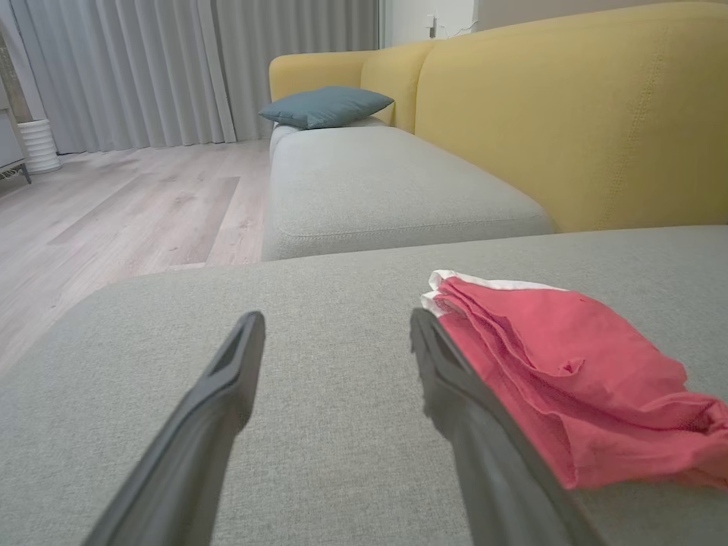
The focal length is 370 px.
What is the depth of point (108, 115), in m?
3.282
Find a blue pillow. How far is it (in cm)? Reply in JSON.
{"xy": [330, 107], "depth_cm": 161.0}
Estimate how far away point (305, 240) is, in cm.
65.3
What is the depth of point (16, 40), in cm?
283.9
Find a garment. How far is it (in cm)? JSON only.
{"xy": [586, 384], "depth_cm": 17.8}
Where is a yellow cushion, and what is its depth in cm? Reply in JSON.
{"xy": [610, 107], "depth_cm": 59.9}
